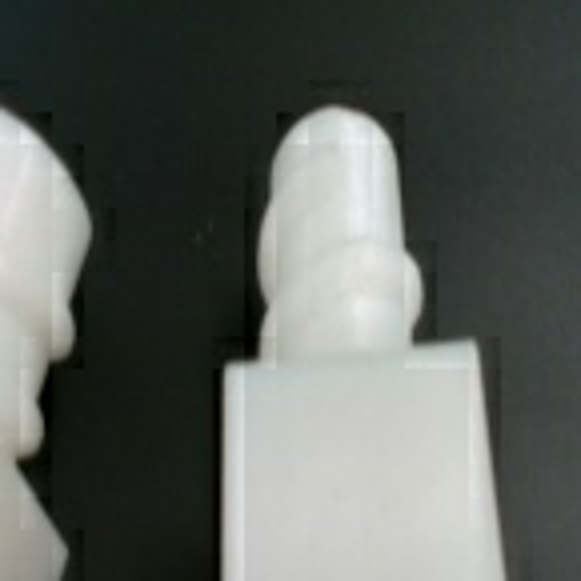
Assess if the spot at <10, 578> is at a larger distance from the camera than the spot at <542, 186>. Answer yes or no.
=> no
Check: the spot at <558, 530> nearer than 2 inches to camera? Answer yes or no.
=> no
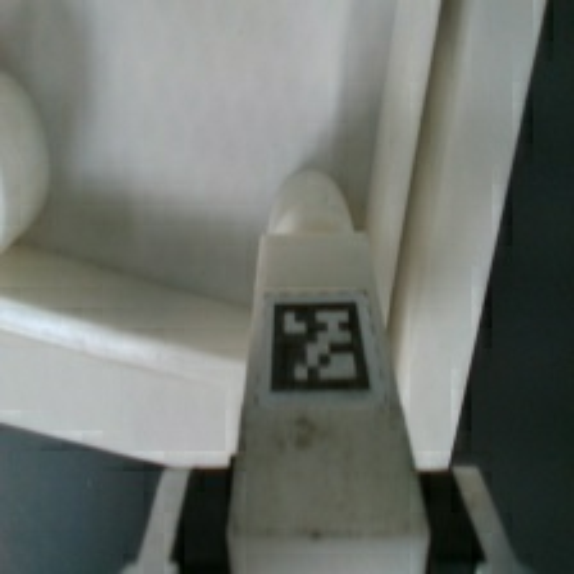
Assess if the spot at <442, 67> is at a larger distance from the camera than the spot at <6, 249>. Answer yes or no.
=> no
Check: the spot at <234, 37> nearer than 8.8 inches to camera? Answer yes or no.
=> yes
